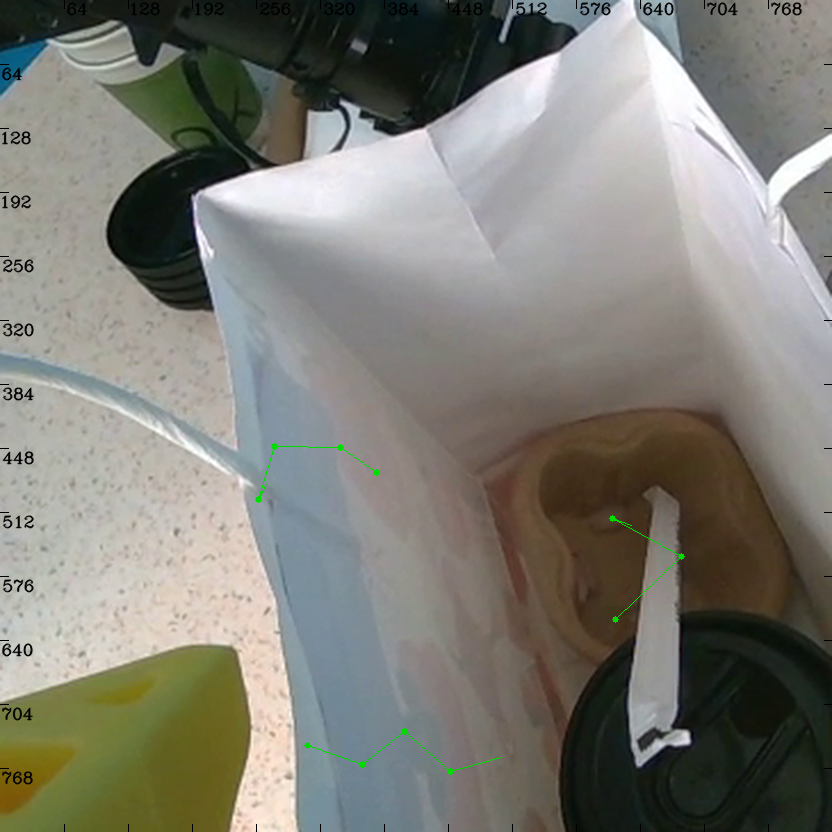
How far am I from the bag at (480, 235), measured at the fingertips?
0.154 meters
